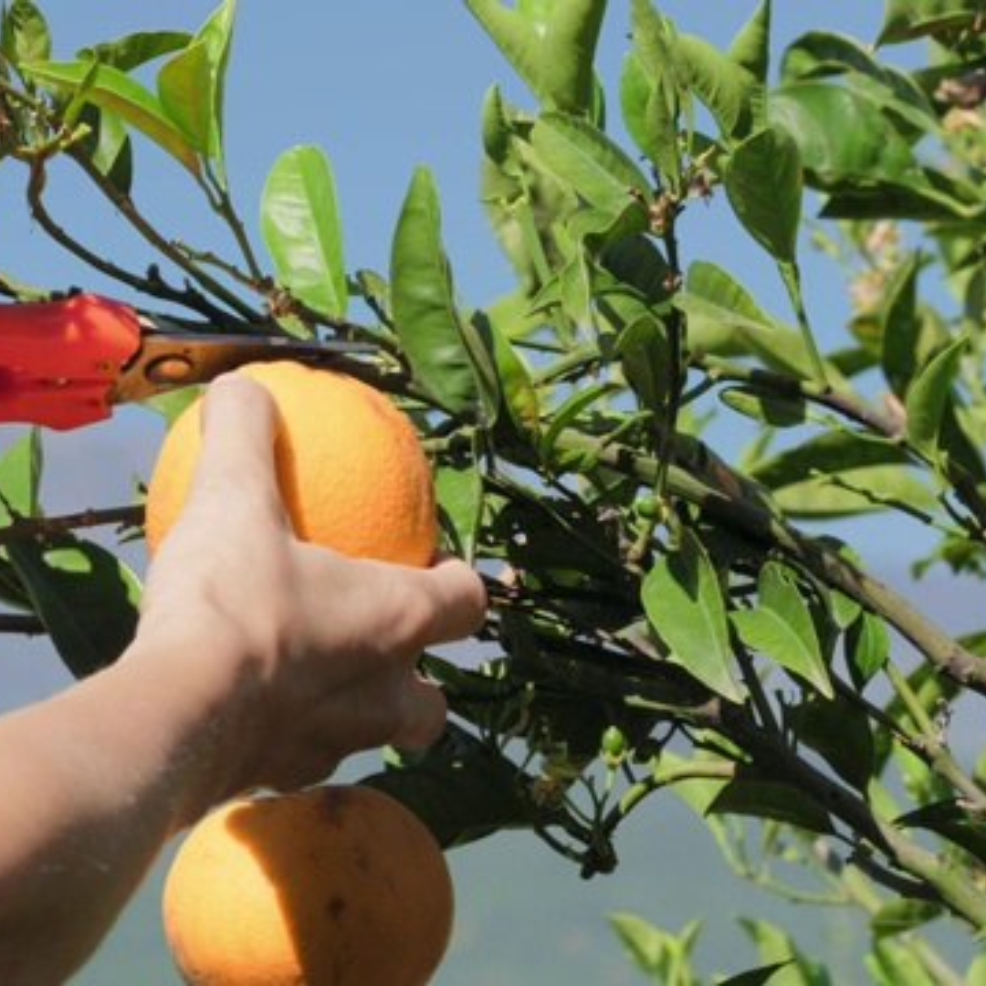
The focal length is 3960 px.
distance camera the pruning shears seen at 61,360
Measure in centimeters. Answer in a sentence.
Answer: The photo places the pruning shears seen at 61,360 at a depth of 112.2 centimetres.
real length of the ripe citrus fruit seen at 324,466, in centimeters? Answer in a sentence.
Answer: Lengthwise, the ripe citrus fruit seen at 324,466 comes in at around 7.3 centimetres.
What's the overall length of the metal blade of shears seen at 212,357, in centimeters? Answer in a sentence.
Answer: The longest measurement of the metal blade of shears seen at 212,357 is around 7.1 centimetres.
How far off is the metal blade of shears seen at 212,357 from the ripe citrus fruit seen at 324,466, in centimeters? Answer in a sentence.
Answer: The ripe citrus fruit seen at 324,466 and the metal blade of shears seen at 212,357 sit about 9.6 centimetres from each other.
